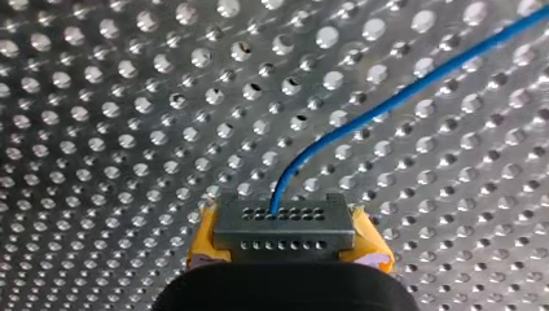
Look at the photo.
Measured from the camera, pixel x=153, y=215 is 0.255 m away.
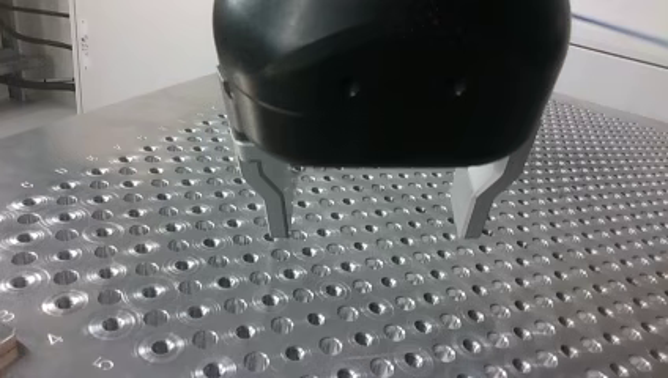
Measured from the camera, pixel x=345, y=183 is 0.297 m away.
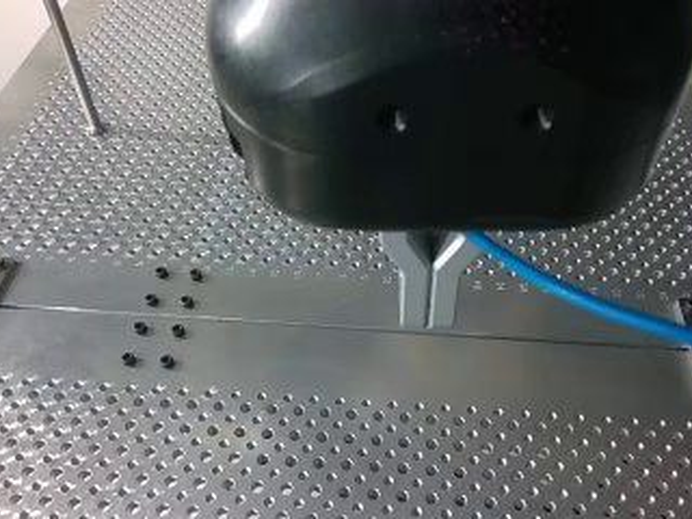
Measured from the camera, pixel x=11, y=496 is 0.454 m away.
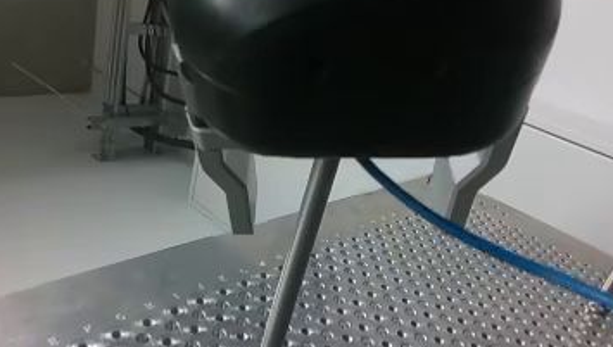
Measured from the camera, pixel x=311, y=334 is 0.340 m away.
